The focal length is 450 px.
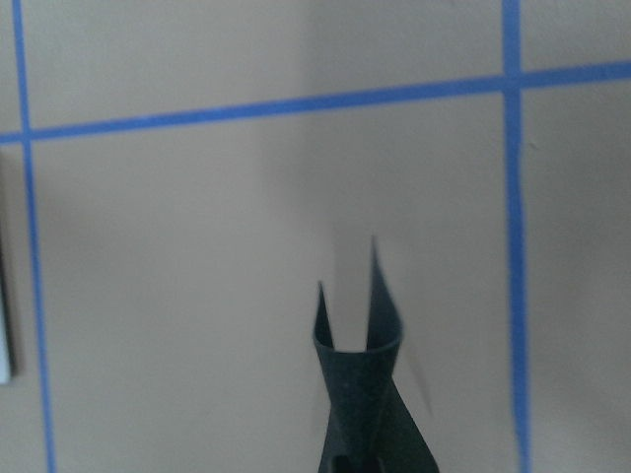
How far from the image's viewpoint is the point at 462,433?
0.940 ft

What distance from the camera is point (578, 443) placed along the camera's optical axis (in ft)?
0.88

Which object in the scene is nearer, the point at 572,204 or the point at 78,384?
the point at 572,204

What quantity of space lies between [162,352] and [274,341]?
9.8cm

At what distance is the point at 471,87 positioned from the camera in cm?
27.0

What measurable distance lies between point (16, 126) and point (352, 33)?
29.4cm

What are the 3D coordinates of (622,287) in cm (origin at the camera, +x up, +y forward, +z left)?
(-2.9, 25.4, -17.2)

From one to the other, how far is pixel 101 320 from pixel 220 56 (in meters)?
0.23

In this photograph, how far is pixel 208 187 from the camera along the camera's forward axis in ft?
1.08

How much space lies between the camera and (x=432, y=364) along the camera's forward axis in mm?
288

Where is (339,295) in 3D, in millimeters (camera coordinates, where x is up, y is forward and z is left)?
(-40, 305, -16)

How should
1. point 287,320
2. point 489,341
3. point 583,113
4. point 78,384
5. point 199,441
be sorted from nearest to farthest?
point 583,113
point 489,341
point 287,320
point 199,441
point 78,384

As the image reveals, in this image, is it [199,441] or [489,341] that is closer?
[489,341]

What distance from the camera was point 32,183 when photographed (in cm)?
38.3

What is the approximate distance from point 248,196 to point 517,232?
176 millimetres

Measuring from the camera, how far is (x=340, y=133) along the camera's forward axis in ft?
0.97

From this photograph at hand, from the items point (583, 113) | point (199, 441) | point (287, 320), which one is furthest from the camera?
point (199, 441)

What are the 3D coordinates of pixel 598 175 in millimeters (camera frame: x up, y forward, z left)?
(33, 253, -158)

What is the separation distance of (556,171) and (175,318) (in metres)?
0.28

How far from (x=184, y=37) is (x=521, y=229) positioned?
0.26 meters

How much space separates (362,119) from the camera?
11.44 inches

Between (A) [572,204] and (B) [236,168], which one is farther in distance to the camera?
(B) [236,168]

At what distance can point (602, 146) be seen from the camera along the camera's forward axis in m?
0.25
